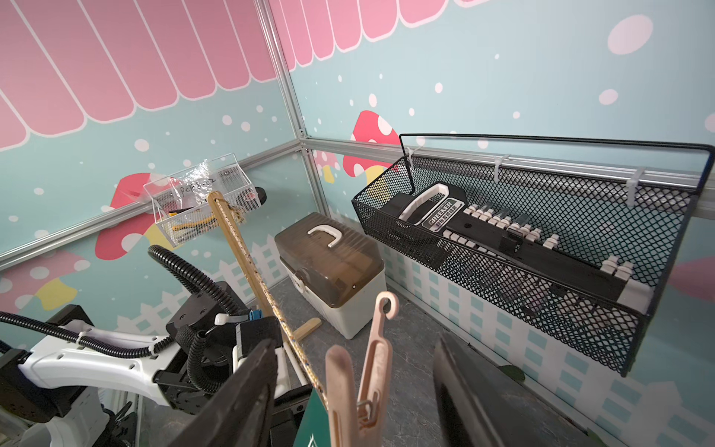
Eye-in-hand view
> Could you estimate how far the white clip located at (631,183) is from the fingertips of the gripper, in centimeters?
That's about 33.4 centimeters.
